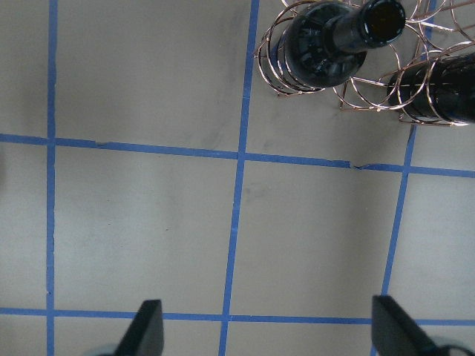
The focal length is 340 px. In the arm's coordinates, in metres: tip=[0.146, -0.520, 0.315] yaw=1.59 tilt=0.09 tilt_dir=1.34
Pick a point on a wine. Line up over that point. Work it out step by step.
Wine: pixel (450, 83)
Where the gripper would land: (228, 194)
Gap right in the picture ≈ 0.217 m
Gap up in the picture ≈ 0.129 m
Picture right, in the arm's axes = (cos(yaw), sin(yaw)) = (cos(1.59), sin(1.59)) = (-0.019, 1.000)
Picture up, in the arm's axes = (-sin(yaw), cos(yaw)) = (-1.000, -0.019)
Move = gap right * picture right + gap up * picture up = 0.217 * (-0.019, 1.000) + 0.129 * (-1.000, -0.019) = (-0.133, 0.215) m
New position = tip + move = (0.146, -0.520) + (-0.133, 0.215) = (0.013, -0.305) m
Length of the move = sqrt((-0.133)^2 + 0.215^2) = 0.253 m
Lined up before the move (within 0.02 m)? 0.253 >= 0.02, so no
